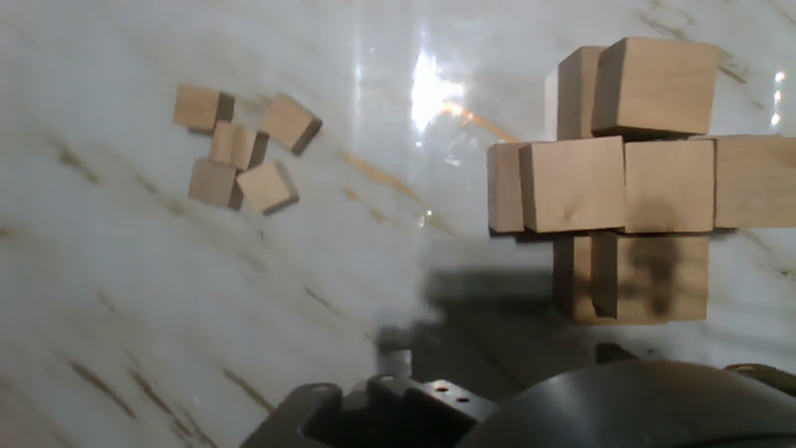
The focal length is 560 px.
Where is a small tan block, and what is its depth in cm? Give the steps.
Location: (291, 125)
Edges: (276, 141), (302, 106)
Size in the image = √((302 - 276)² + (141 - 106)²) = 44 px
Physical size ≈ 3.1 cm
Depth = focal length × physical size / size in the image = 560 × 3.1 / 44 = 39.5 cm
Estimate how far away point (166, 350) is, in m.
0.444
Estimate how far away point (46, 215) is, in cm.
43.7
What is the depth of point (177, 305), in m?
0.440
